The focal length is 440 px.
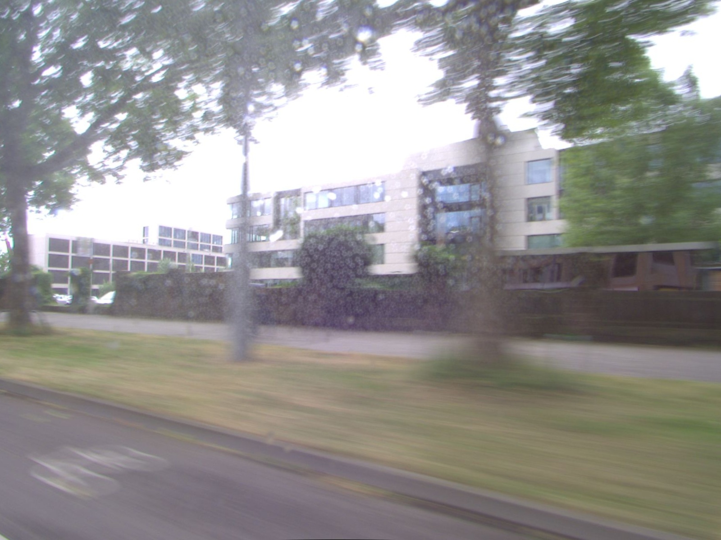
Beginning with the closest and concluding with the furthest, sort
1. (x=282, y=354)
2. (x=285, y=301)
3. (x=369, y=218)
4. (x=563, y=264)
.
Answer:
(x=282, y=354) < (x=563, y=264) < (x=285, y=301) < (x=369, y=218)

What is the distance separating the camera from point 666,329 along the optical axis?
12492 mm

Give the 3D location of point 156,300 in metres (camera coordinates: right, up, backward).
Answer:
(-11.01, -1.57, -23.22)

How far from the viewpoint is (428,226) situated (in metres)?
56.0

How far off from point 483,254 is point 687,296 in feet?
30.0

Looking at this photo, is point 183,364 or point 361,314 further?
point 361,314

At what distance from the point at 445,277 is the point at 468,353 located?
31.8 ft

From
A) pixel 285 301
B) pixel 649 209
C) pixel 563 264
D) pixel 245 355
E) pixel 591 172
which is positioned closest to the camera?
pixel 245 355

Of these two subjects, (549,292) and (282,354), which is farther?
(549,292)

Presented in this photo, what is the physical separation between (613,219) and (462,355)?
19.8 m

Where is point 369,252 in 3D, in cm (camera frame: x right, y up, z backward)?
(33, 68, -1794)

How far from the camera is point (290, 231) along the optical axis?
62476 mm

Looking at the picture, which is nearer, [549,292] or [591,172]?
[549,292]

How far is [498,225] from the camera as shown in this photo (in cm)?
636

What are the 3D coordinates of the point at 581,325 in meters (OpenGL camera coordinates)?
(6.49, -1.57, -13.44)

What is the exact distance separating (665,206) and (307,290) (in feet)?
58.3

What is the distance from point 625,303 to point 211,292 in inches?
667

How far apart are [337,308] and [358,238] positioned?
2.83 metres

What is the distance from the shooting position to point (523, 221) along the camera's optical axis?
47272 millimetres

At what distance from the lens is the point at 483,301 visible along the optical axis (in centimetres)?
631

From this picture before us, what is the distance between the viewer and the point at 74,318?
856 inches

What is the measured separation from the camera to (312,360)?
30.6 feet

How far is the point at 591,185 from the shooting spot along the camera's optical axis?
23.8 metres
